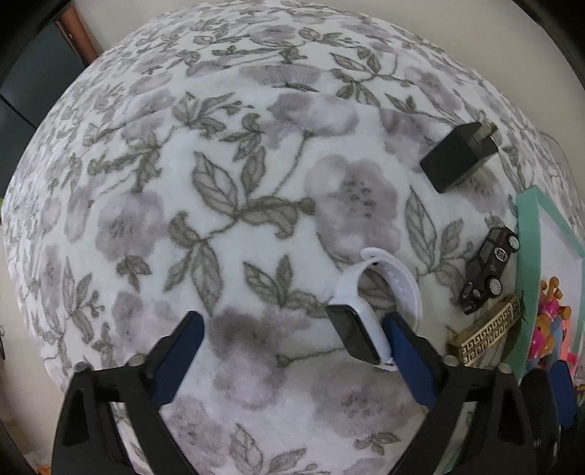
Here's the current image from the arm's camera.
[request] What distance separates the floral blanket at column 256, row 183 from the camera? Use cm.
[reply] Depth: 14cm.
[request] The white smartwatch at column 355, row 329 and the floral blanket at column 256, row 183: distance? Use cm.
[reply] That's roughly 10cm.
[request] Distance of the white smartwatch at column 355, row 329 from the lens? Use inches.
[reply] That's 4in.
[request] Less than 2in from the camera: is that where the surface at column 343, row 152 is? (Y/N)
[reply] N
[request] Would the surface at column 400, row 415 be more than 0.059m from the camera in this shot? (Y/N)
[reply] Y
